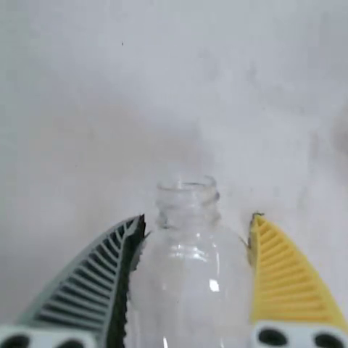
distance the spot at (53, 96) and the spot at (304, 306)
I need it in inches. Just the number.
6.0
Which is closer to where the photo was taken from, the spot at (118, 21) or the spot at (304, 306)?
spot at (304, 306)
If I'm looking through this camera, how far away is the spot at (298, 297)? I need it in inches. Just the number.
3.5
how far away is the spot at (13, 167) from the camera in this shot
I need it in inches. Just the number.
7.1
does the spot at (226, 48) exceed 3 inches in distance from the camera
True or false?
True
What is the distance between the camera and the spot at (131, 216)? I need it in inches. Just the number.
6.9
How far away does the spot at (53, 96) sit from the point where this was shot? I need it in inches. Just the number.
6.8
